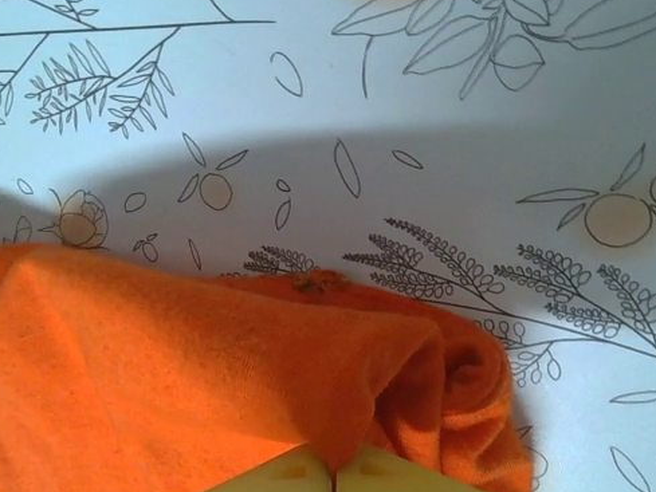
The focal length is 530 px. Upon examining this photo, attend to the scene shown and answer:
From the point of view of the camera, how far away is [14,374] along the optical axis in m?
0.152

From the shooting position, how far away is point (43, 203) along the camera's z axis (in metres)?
0.152

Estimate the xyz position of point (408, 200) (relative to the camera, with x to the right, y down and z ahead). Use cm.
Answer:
(1.7, -1.0, 11.5)

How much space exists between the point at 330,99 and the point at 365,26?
16 mm

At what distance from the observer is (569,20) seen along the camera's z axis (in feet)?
0.315

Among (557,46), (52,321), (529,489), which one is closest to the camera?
(557,46)

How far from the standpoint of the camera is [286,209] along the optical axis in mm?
125

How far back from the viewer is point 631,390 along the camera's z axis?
0.356ft

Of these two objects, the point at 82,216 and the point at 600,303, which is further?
the point at 82,216

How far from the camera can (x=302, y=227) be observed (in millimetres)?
125

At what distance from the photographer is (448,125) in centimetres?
10.8

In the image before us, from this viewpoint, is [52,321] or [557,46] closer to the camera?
[557,46]

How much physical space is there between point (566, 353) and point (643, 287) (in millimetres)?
20

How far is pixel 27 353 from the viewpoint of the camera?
0.487ft

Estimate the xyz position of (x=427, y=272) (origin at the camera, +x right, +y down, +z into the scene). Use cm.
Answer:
(2.2, 0.6, 11.7)

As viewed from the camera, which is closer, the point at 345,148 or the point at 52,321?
the point at 345,148

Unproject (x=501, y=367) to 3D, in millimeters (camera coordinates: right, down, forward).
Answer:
(37, 26, 112)

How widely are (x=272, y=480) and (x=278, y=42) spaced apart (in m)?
0.089

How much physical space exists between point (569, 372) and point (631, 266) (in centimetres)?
2.6

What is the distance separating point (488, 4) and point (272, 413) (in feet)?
0.292

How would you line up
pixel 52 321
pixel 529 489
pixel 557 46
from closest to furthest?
pixel 557 46, pixel 529 489, pixel 52 321

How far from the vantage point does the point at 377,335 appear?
0.102 meters
